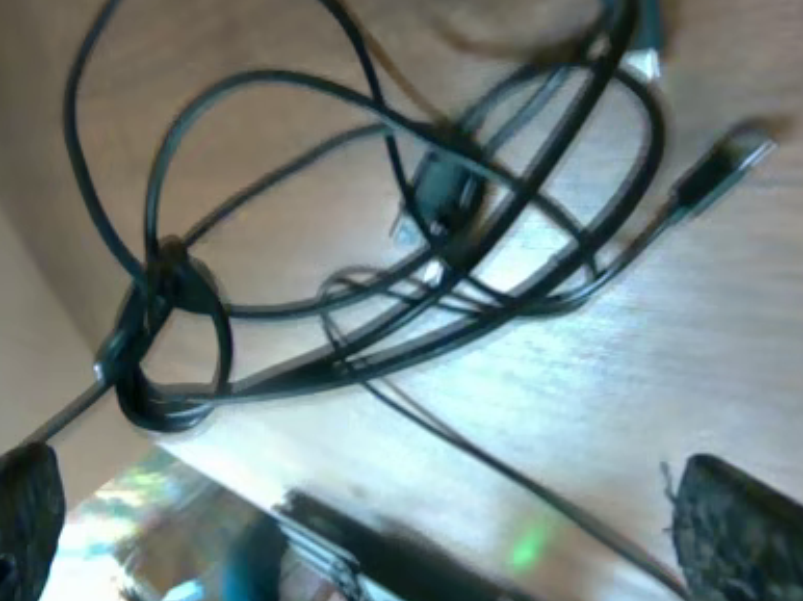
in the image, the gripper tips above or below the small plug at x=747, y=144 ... below
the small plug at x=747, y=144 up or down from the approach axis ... up
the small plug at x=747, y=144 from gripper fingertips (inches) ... 5
